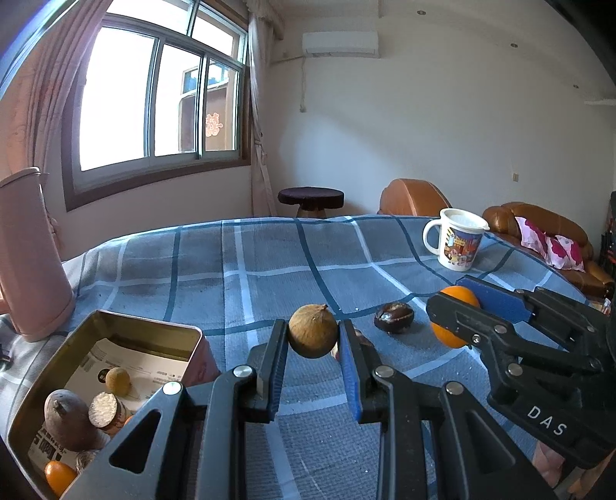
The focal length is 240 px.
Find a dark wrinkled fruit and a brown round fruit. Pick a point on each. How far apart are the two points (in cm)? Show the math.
Dark wrinkled fruit: at (394, 316), depth ≈ 23.4 cm
Brown round fruit: at (313, 327), depth ≈ 10.8 cm
Offset in the image plane ≈ 9.1 cm
Depth offset = 23.4 − 10.8 = 12.6 cm
Total distance = √(offset in the image plane² + depth offset²) = √(9.1² + 12.6²) = 15.5 cm
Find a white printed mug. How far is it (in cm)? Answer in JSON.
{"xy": [462, 230], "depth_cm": 34.0}
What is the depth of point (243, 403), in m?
0.067
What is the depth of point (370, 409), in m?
0.065
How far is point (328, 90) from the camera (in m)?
2.003
